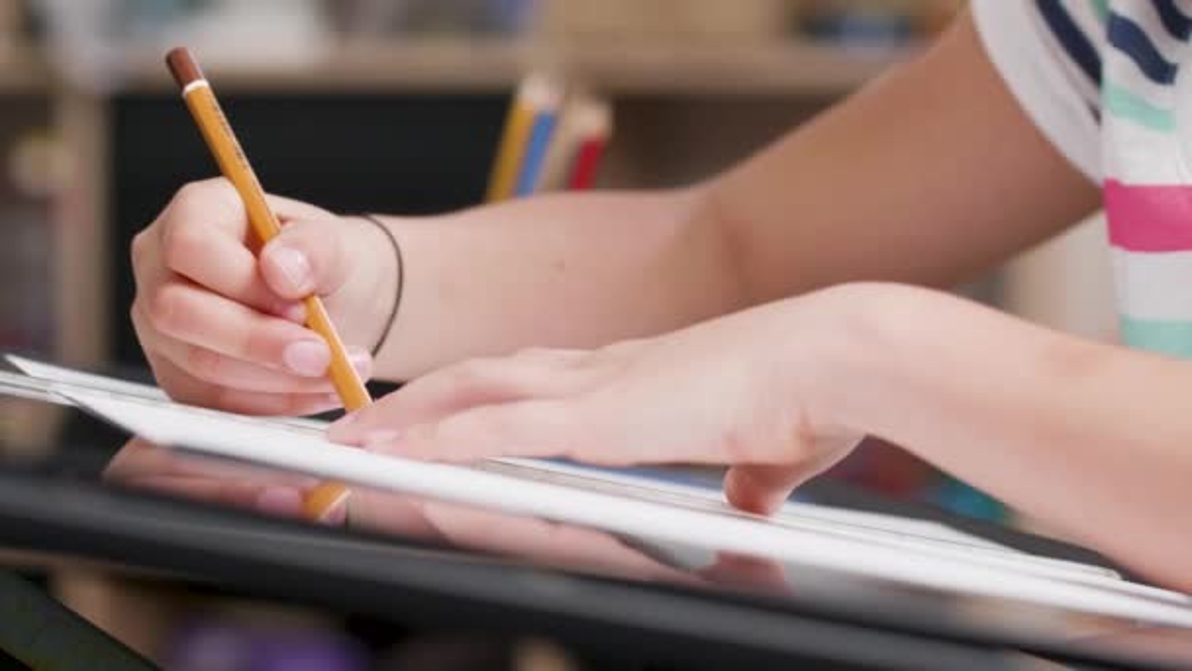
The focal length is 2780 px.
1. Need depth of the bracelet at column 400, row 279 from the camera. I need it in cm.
97.1 centimeters
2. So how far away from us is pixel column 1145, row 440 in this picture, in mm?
725 millimeters
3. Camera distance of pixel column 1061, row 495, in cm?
72.3 centimeters
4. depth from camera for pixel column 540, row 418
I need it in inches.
28.8 inches
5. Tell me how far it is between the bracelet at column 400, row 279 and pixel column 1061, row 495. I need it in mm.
318 millimeters
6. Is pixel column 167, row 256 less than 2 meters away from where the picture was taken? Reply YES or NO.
YES
